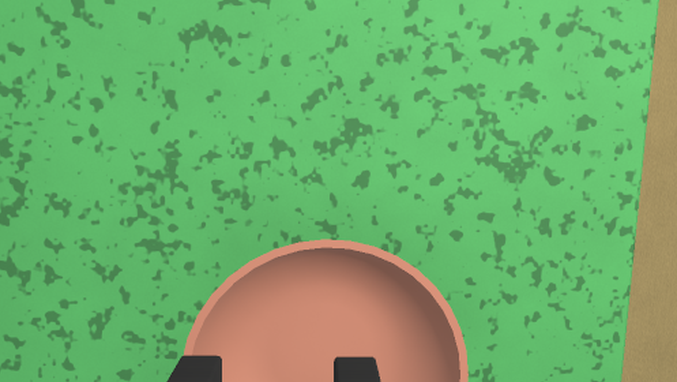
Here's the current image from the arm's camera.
Relative to the camera, the bowl at [323, 319] sits at a depth of 22cm.
From where the picture was taken, the surface at [358, 27] is about 21cm away.
Of the surface at [634, 379] and the surface at [217, 319], the one nearer the lens is the surface at [217, 319].
